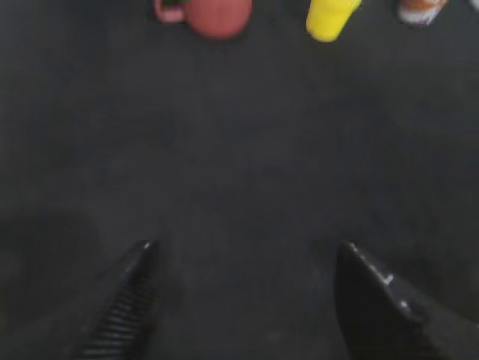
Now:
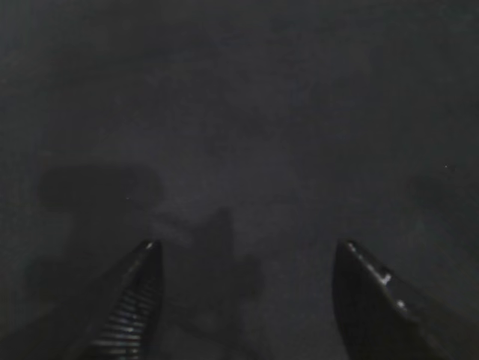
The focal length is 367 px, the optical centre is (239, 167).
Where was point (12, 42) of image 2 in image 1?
[6, 135]
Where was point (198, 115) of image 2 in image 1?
[156, 193]
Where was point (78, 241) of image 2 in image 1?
[59, 295]
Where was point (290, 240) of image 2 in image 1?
[223, 289]
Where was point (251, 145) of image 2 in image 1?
[196, 216]
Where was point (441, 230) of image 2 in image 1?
[331, 278]
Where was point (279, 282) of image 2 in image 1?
[214, 322]
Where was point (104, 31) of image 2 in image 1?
[83, 127]
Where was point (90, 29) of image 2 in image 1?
[72, 125]
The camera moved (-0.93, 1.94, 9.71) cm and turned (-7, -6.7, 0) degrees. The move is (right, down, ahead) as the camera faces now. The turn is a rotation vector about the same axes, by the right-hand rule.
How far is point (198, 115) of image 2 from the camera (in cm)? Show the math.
Match in image 1: (156, 193)
Lens distortion: small
Without the rotation = (156, 193) rotated by (7, 6.7, 0) degrees = (200, 148)
Disparity in y = 148 - 115 = 33 px
Pixels from centre = 148 - 167 = -19 px
Depth = (focal length * move down - pixels from centre * move ahead) / disparity = (367 * 1.94 - (-19) * 9.71) / 33 = (711.98 - (-184.49)) / 33 = 896.47 / 33 = 27.2 cm
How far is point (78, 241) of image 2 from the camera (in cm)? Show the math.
Match in image 1: (59, 295)
Lens distortion: small
Without the rotation = (59, 295) rotated by (7, 6.7, 0) degrees = (114, 242)
Disparity in x = 114 - 78 = 36 px
Pixels from centre = 114 - 239 = -125 px
Depth = (focal length * move right - pixels from centre * move ahead) / disparity = (367 * (-0.93) - (-125) * 9.71) / 36 = (-341.31 - (-1213.75)) / 36 = 872.44 / 36 = 24.2 cm
